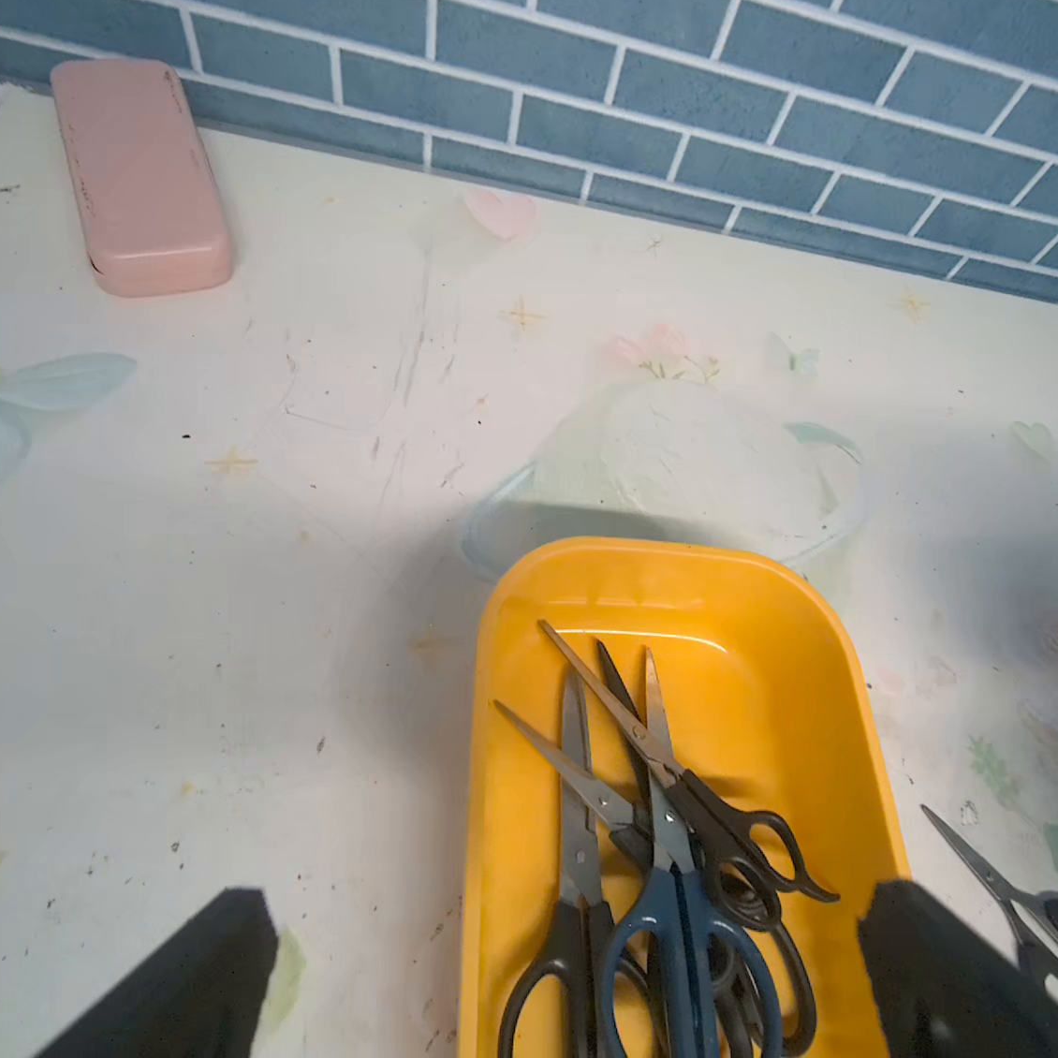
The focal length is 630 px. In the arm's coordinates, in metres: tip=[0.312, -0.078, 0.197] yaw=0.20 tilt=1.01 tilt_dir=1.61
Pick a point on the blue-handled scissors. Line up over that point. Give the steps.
Blue-handled scissors: at (676, 915)
Going straight down, the gripper lands at: (474, 902)
Gap right in the picture ~ 0.080 m
Gap up in the picture ~ -0.004 m
Picture right, in the arm's axes = (cos(yaw), sin(yaw)) = (cos(0.20), sin(0.20)) = (0.980, 0.199)
Picture up, in the arm's axes = (-sin(yaw), cos(yaw)) = (-0.199, 0.980)
Move = gap right * picture right + gap up * picture up = 0.080 * (0.980, 0.199) + (-0.004) * (-0.199, 0.980) = (0.079, 0.012) m
New position = tip + move = (0.312, -0.078) + (0.079, 0.012) = (0.391, -0.066) m
Length of the move = sqrt(0.079**2 + 0.012**2) = 0.080 m
Lined up already (within 0.02 m)? 0.080 >= 0.02, so no
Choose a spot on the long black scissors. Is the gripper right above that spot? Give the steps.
Long black scissors: at (1050, 907)
Going straight down, the gripper lands at: (474, 902)
Gap right in the picture ~ 0.289 m
Gap up in the picture ~ -0.003 m
Picture right, in the arm's axes = (cos(yaw), sin(yaw)) = (cos(0.20), sin(0.20)) = (0.980, 0.199)
Picture up, in the arm's axes = (-sin(yaw), cos(yaw)) = (-0.199, 0.980)
Move = gap right * picture right + gap up * picture up = 0.289 * (0.980, 0.199) + (-0.003) * (-0.199, 0.980) = (0.284, 0.055) m
New position = tip + move = (0.312, -0.078) + (0.284, 0.055) = (0.596, -0.023) m
Length of the move = sqrt(0.284**2 + 0.055**2) = 0.289 m
Lined up (within 0.02 m)? 0.289 >= 0.02, so no
